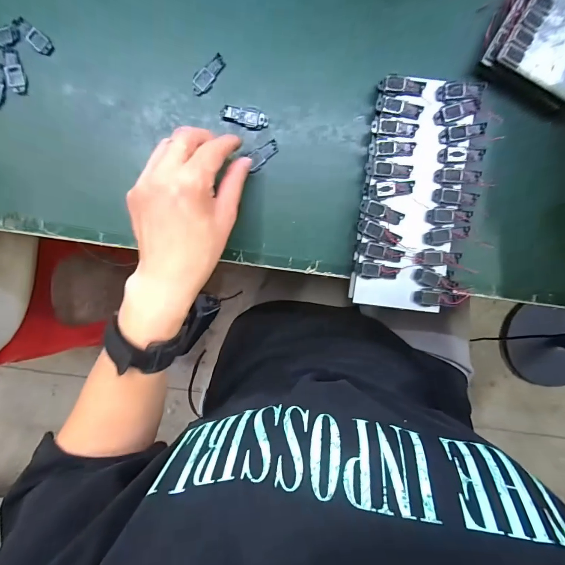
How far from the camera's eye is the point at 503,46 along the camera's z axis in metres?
0.28

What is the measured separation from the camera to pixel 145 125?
0.31 metres

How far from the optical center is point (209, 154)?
0.804 feet

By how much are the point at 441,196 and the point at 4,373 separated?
1.45m

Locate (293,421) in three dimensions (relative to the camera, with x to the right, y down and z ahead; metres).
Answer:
(0.008, 0.098, 0.234)

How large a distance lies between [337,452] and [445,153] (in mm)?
258

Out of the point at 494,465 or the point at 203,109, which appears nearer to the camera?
the point at 494,465

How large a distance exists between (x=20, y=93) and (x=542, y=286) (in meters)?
0.55

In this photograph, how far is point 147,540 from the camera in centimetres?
18.1

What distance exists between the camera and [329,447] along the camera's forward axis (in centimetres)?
22.0

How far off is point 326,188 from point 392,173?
6.0 cm

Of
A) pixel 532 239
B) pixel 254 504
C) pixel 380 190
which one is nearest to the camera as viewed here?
pixel 254 504

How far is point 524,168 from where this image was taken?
1.130ft

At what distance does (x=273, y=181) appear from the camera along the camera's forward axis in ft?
1.04

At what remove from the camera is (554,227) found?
332 millimetres

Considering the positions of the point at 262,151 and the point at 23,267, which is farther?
the point at 23,267

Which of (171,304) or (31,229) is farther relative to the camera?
(31,229)

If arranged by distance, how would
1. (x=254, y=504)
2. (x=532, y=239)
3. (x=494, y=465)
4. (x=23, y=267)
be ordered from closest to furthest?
(x=254, y=504) → (x=494, y=465) → (x=532, y=239) → (x=23, y=267)

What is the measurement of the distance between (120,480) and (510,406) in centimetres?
125.4

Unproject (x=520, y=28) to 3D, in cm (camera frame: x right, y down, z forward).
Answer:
(19.5, -20.7, 27.2)

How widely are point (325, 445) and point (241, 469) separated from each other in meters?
0.06

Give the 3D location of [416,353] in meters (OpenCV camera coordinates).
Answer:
(0.173, 0.092, 0.430)

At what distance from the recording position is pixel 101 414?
29.1 centimetres
